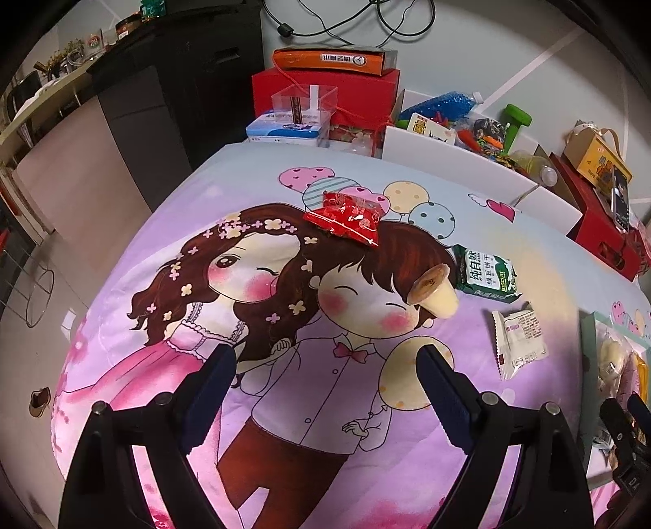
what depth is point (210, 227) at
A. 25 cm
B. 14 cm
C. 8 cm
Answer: A.
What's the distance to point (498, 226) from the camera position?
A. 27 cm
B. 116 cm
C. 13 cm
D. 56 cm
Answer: A.
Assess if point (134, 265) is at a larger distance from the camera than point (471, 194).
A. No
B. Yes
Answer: A.
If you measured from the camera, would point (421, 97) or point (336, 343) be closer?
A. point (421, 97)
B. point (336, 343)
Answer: B.
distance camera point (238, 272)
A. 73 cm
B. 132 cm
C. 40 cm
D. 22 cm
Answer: D.
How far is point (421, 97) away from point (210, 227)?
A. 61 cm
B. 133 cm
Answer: A.
